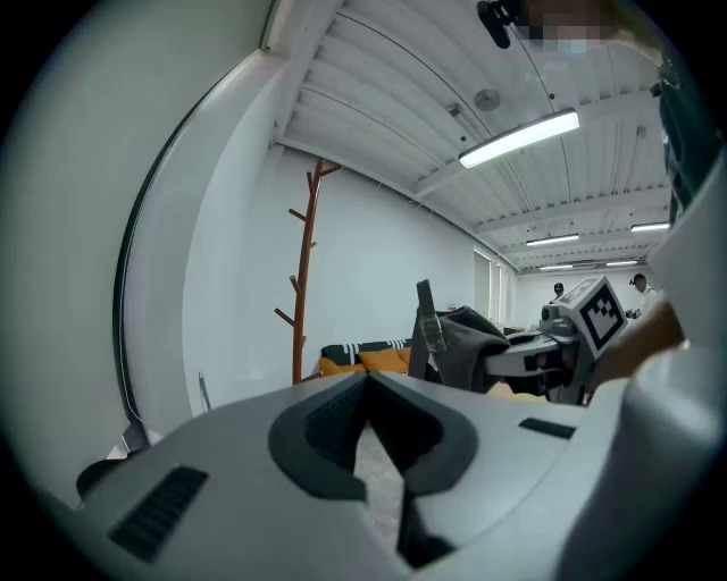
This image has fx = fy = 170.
[request] What's the 3D distance the spot at pixel (492,255) to the spot at pixel (336,294) in cm? A rough figure will do. Spell it out.
[reply] four hundred thirteen centimetres
[request] Where in the image can you see the coat rack?
[reply] (301,284)
[request] Depth estimate for the spot at pixel (445,253), please. (Unit: cm) A rough figure will do. Spell it out.
[reply] two hundred fifty-eight centimetres
